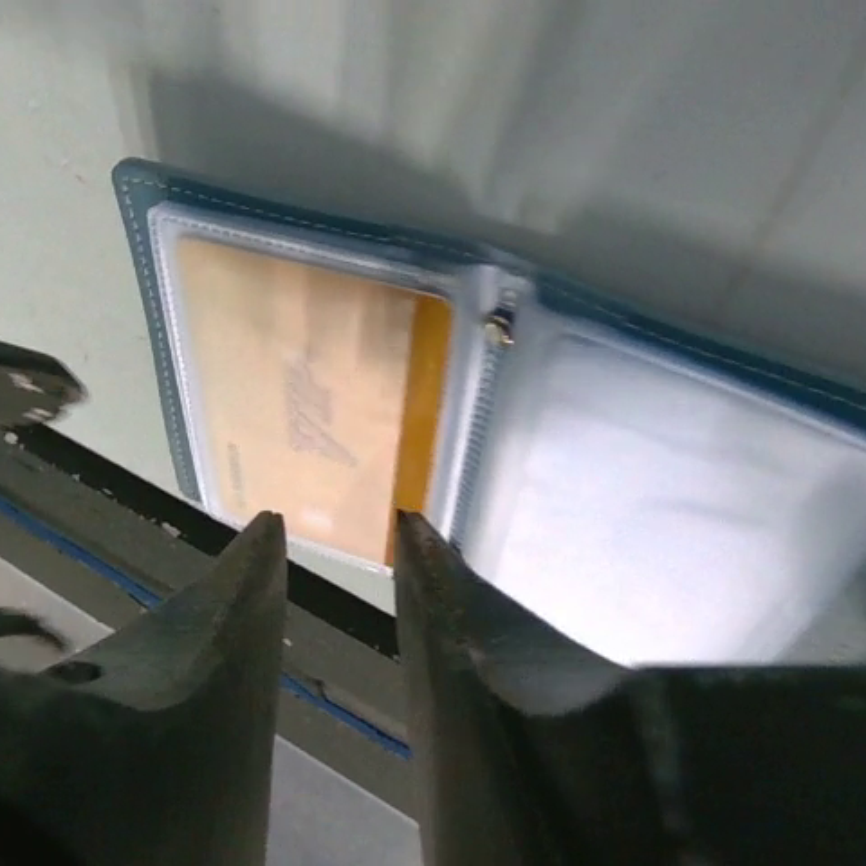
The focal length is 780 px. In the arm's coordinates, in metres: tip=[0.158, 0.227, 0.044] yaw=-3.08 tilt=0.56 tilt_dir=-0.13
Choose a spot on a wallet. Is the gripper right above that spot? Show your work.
Wallet: at (720, 509)
Going straight down, the gripper lands at: (409, 436)
Error right in the image ~ 0.061 m
Error up in the image ~ 0.009 m (as if seen from straight overhead; perspective puts the point's pixel below the landing spot)
Image right, in the arm's axes = (cos(yaw), sin(yaw)) = (cos(-3.08), sin(-3.08)) = (-0.998, -0.062)
Image up, in the arm's axes = (-sin(yaw), cos(yaw)) = (0.062, -0.998)
Move = error right * image right + error up * image up = 0.061 * (-0.998, -0.062) + 0.009 * (0.062, -0.998) = (-0.060, -0.013) m
New position = tip + move = (0.158, 0.227) + (-0.060, -0.013) = (0.098, 0.214) m
Length of the move = sqrt((-0.060)**2 + (-0.013)**2) = 0.061 m
Lined up (within 0.02 m)? 0.061 >= 0.02, so no
